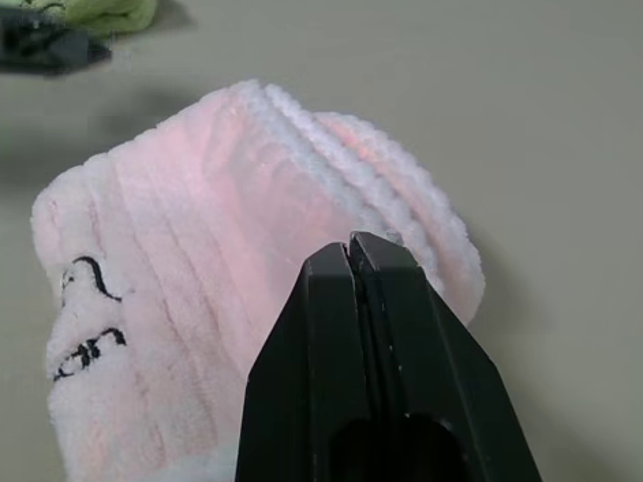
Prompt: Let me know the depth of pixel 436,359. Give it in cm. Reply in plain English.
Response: In this image, the depth of pixel 436,359 is roughly 6.5 centimeters.

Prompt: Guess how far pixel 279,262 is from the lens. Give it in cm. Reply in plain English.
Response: Measured from the camera, pixel 279,262 is 14.9 centimeters away.

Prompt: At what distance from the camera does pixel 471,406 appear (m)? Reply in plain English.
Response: From the viewpoint of this photo, pixel 471,406 is 0.061 meters away.

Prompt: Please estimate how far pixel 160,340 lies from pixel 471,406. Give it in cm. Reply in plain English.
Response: Measured point to point, pixel 160,340 and pixel 471,406 are 9.5 centimeters apart.

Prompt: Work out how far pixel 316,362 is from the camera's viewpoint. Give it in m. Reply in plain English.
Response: Pixel 316,362 has a depth from the camera of 0.064 meters.

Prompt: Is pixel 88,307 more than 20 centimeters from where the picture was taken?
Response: No

